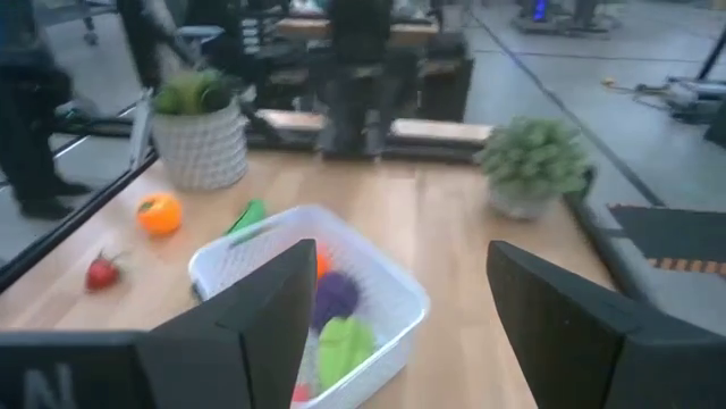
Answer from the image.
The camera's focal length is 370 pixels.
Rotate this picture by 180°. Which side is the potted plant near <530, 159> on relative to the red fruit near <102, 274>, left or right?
Left

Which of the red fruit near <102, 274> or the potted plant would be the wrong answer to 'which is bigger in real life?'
The red fruit

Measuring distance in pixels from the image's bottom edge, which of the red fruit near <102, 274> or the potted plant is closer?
The red fruit

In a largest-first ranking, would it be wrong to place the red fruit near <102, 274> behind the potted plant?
No

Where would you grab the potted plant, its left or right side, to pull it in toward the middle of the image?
Left

